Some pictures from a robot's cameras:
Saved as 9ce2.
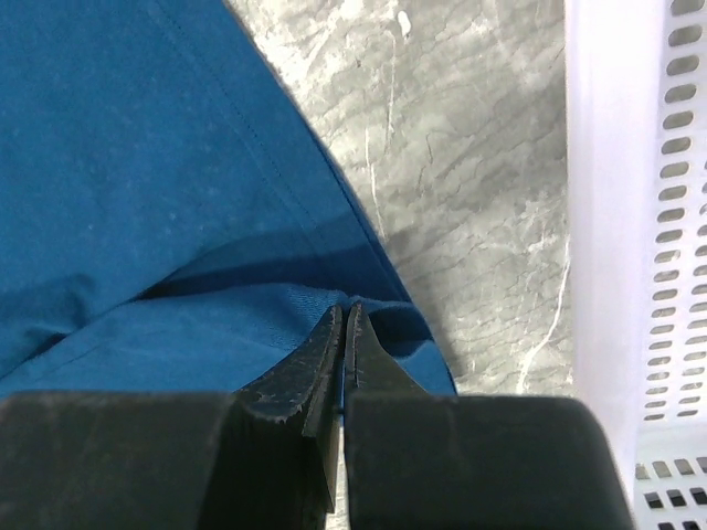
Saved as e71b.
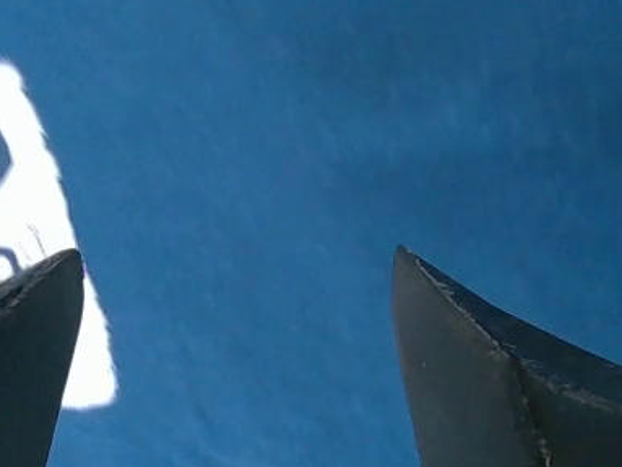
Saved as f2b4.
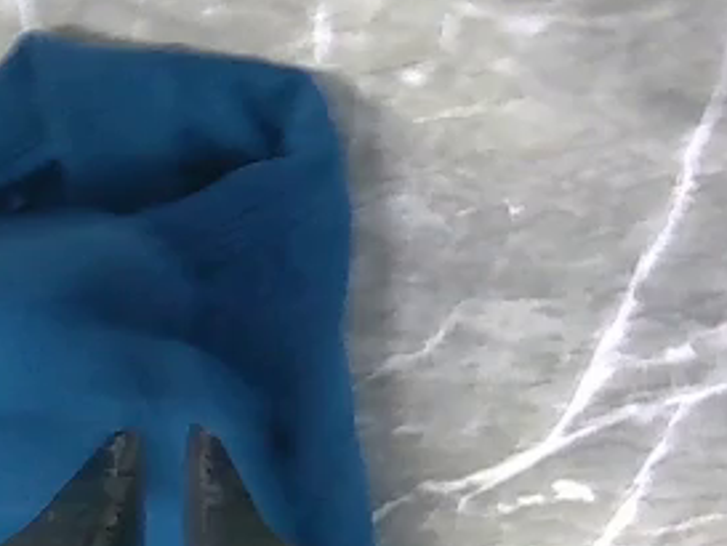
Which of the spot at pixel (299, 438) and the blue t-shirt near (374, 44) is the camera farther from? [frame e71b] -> The spot at pixel (299, 438).
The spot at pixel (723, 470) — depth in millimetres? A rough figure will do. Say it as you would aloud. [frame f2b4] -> Two hundred thirty-five millimetres.
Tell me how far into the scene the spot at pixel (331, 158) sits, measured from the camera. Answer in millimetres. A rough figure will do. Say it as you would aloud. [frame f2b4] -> Two hundred fourteen millimetres.
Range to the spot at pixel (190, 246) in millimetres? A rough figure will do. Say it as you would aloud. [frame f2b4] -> Two hundred nineteen millimetres.
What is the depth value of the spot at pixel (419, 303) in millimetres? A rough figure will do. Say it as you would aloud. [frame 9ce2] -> Two hundred nine millimetres.
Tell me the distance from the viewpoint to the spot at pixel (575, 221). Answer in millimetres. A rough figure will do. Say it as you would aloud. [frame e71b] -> Two hundred fourteen millimetres.
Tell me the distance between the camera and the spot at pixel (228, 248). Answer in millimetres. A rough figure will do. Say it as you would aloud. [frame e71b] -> Two hundred sixty millimetres.
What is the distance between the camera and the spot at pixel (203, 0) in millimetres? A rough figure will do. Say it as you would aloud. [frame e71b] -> Two hundred twenty-five millimetres.
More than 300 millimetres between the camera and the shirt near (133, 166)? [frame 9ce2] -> No.
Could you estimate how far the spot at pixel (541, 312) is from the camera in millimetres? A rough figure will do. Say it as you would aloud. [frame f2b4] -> Two hundred twenty-eight millimetres.
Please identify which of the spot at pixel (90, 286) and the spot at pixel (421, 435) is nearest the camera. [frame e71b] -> The spot at pixel (421, 435).
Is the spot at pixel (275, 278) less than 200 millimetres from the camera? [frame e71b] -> No.
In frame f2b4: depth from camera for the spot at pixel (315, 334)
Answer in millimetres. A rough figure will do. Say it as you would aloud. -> Two hundred twenty-six millimetres.
